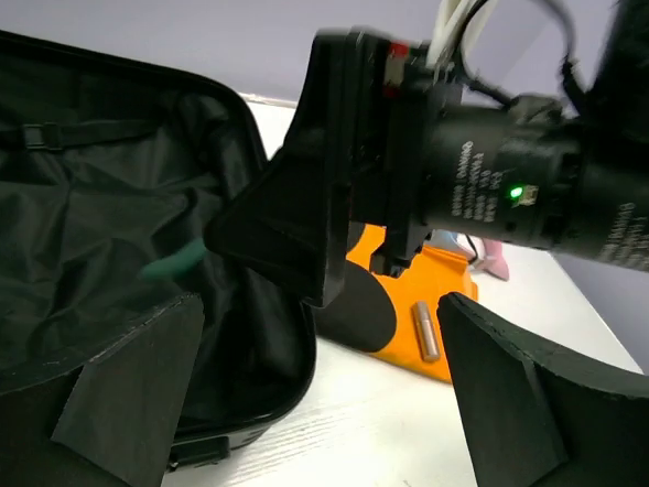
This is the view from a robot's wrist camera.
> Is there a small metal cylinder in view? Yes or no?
Yes
